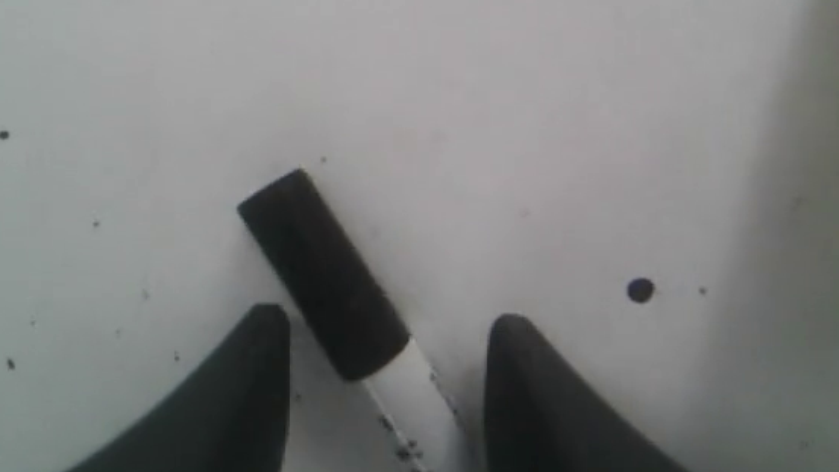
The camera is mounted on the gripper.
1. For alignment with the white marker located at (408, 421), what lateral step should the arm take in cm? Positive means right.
0.3
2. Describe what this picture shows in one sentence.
Two dark gripper fingers are spread on either side of a white, marker-like cylinder with a black end, lying on a pale surface dotted with dark specks.
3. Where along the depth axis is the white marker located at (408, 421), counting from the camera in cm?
12.1
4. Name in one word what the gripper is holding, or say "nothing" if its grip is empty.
Nothing
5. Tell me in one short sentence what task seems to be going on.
The gripper seems to be lining up to pick up a marker-like object.
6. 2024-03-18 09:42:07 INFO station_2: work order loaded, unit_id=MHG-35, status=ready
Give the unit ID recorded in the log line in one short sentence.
The unit ID is MHG-35.
